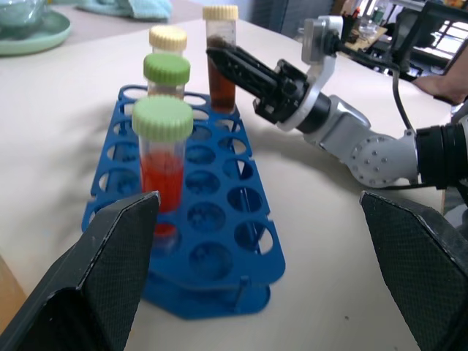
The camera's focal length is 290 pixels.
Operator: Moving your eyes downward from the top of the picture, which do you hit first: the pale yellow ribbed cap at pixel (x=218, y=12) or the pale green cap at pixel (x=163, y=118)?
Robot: the pale yellow ribbed cap
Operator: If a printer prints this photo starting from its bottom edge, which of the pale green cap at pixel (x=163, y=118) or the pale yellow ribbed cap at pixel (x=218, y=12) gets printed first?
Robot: the pale green cap
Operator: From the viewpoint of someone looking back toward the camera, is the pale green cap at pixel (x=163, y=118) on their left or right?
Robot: right
